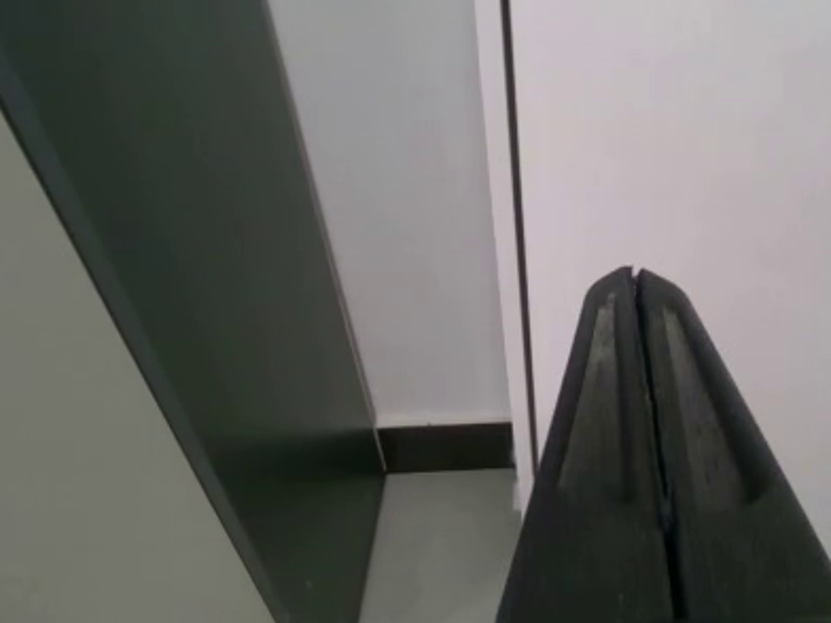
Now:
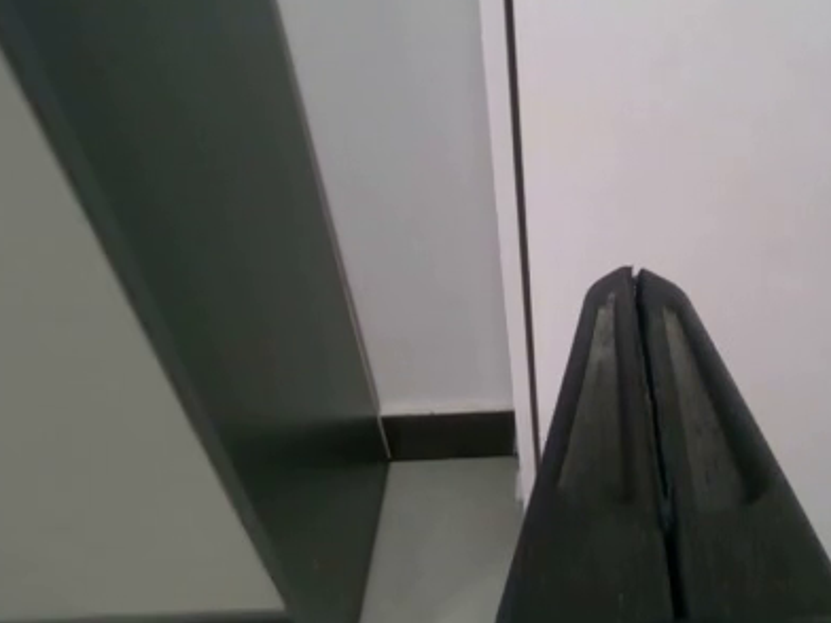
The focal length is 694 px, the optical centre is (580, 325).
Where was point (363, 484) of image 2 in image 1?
[359, 497]
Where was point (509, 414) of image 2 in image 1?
[507, 425]
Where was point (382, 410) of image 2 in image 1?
[378, 421]
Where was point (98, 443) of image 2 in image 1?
[85, 462]
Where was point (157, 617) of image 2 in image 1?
out of view
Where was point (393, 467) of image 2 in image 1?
[389, 479]
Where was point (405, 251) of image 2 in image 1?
[403, 261]
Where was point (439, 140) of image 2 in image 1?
[437, 149]
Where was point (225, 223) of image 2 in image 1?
[217, 235]
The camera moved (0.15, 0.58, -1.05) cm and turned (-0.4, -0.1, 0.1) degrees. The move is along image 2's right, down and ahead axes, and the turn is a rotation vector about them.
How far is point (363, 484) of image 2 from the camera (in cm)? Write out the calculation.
Match in image 1: (359, 497)
Lens distortion: small
Without the rotation = (359, 497) rotated by (0.4, 0.1, -0.1) degrees = (361, 492)
Parallax in y = 492 − 484 = 8 px, too small to triangulate
Depth by eye ≈ 72.2 cm
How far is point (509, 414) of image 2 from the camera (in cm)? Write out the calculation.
Match in image 1: (507, 425)
Lens distortion: small
Without the rotation = (507, 425) rotated by (0.4, 0.1, -0.1) degrees = (508, 420)
Parallax in y = 420 − 414 = 6 px, too small to triangulate
Depth by eye ≈ 80.3 cm
